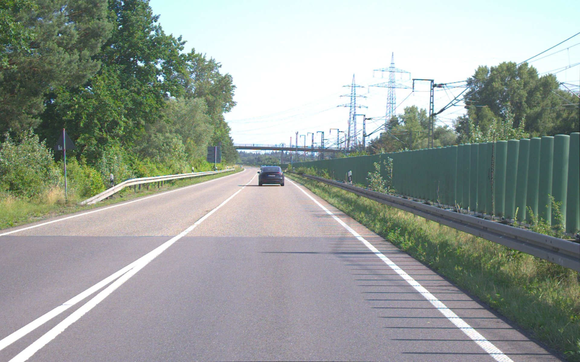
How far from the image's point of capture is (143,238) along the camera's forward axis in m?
20.4

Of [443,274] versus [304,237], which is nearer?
[443,274]

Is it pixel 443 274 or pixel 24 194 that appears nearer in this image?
pixel 443 274

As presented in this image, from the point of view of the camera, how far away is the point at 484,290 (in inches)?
483

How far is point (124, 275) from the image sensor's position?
1393 centimetres

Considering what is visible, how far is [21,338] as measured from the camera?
29.4 ft

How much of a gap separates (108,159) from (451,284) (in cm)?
4515

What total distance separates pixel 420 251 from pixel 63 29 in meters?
20.5

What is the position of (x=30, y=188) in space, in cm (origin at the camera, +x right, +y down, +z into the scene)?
(-973, 43, 3913)

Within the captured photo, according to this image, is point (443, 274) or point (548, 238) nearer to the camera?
point (548, 238)

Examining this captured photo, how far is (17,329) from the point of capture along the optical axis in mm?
9471

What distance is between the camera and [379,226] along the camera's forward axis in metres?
24.4

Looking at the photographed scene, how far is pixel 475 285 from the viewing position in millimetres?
12706

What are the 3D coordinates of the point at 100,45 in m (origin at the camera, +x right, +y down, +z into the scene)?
(-6.74, -4.73, 37.16)

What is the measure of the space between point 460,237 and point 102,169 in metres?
34.6

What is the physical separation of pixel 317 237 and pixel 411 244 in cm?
312

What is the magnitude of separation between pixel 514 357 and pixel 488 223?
7689 millimetres

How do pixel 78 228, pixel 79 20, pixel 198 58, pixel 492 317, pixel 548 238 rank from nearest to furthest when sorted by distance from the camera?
pixel 492 317 → pixel 548 238 → pixel 78 228 → pixel 79 20 → pixel 198 58

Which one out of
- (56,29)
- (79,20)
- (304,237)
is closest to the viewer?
(304,237)

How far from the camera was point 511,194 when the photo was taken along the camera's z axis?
16.2 meters

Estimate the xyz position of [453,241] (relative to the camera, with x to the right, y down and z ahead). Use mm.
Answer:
(3003, 1154, 18757)

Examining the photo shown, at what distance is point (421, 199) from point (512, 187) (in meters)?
9.71

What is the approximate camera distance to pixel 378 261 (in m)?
16.2
